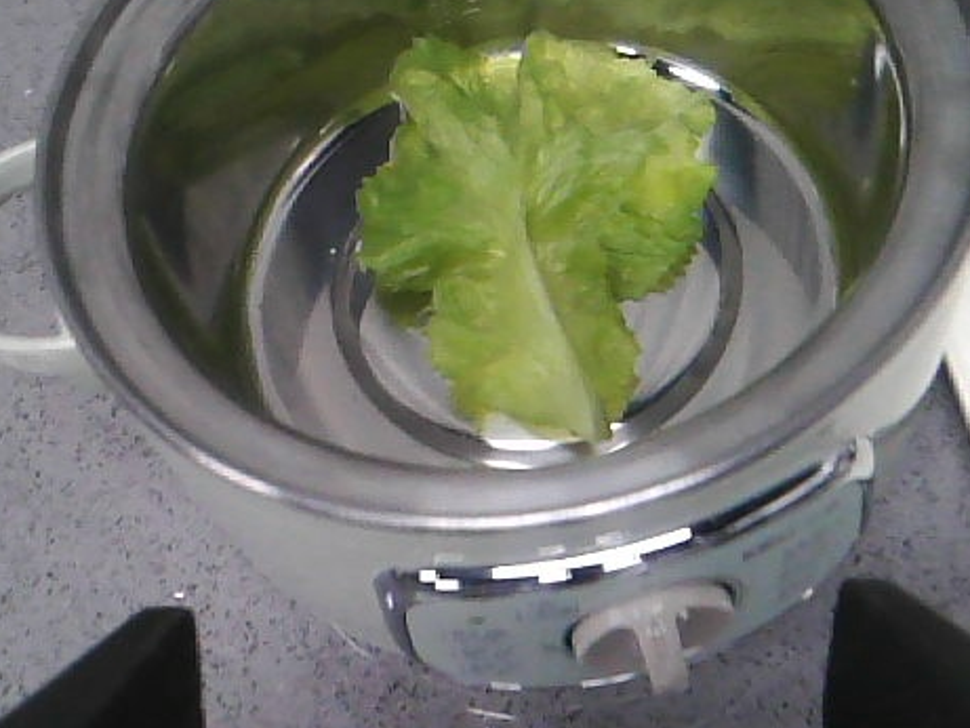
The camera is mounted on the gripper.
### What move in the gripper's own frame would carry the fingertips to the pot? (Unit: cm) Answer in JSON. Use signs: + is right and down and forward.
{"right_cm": -8.3, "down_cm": -3.5, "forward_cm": 22.8}

